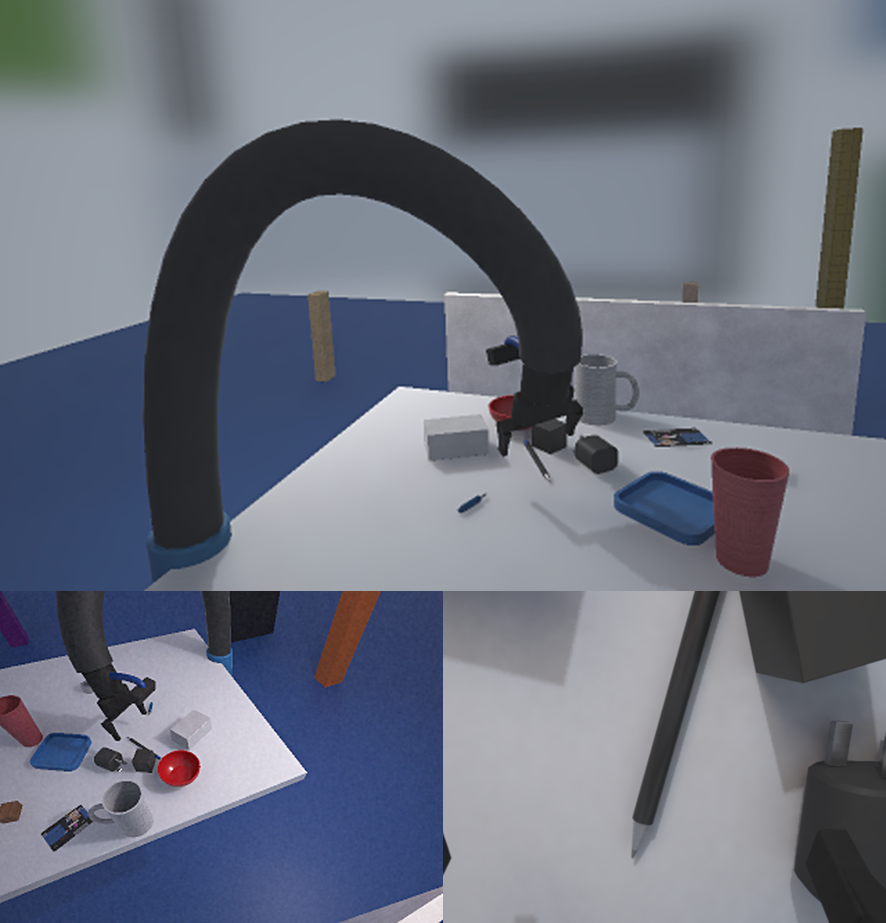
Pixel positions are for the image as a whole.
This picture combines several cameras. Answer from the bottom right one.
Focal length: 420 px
Question: How far does the TCP still need to travel forward to reach the level of the pen at (676, 698)?
(A) 2.9 centimeters
(B) 5.0 centimeters
(C) 8.7 centimeters
Answer: B

Question: For this image, determine the depth of the charger at (845, 804).
(A) 4.4 centimeters
(B) 13.3 centimeters
(C) 2.6 centimeters
(D) 7.7 centimeters
Answer: B

Question: Depth estimate for the block at (813, 618), please.
(A) 6.2 centimeters
(B) 11.1 centimeters
(C) 20.0 centimeters
Answer: B

Question: Left/right offset of the pen at (676, 698) with respect to the end effector?
Answer: 1.5 centimeters to the right

